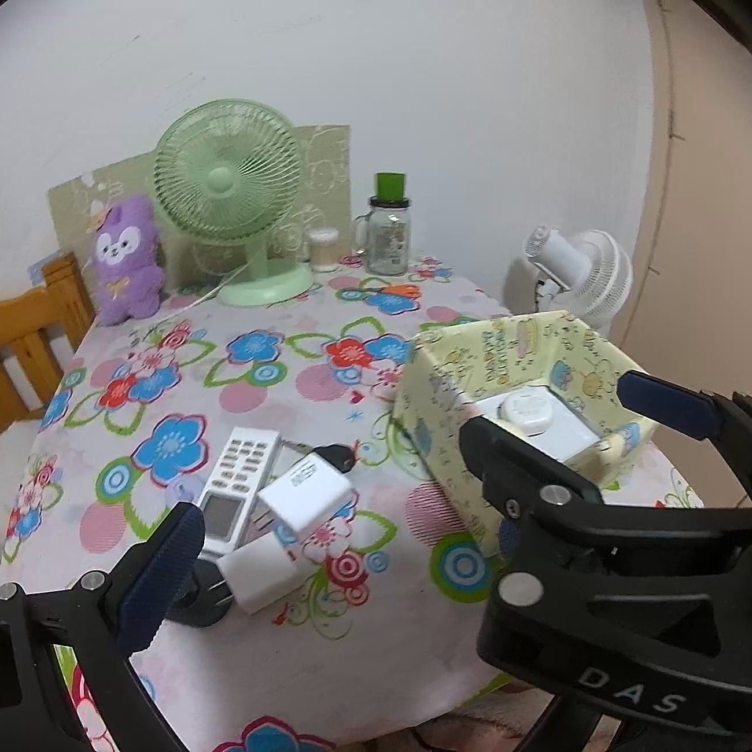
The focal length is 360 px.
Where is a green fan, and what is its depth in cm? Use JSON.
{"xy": [228, 170], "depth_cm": 35.3}
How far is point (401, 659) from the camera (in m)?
0.180
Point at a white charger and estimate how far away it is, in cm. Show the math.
Pixel: (311, 491)
Edge pixels: (287, 470), (328, 519)
Size in the image = sqrt((328 - 287)^2 + (519 - 470)^2) = 64 px
True size ≈ 4.8 cm
Depth = focal length * true size / size in the image = 360 * 4.8 / 64 = 27.0 cm
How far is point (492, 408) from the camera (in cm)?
33.0
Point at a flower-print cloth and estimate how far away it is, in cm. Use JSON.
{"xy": [369, 651], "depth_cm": 18.6}
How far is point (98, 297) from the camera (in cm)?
49.6
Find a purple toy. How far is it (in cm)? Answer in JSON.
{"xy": [131, 280], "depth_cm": 48.8}
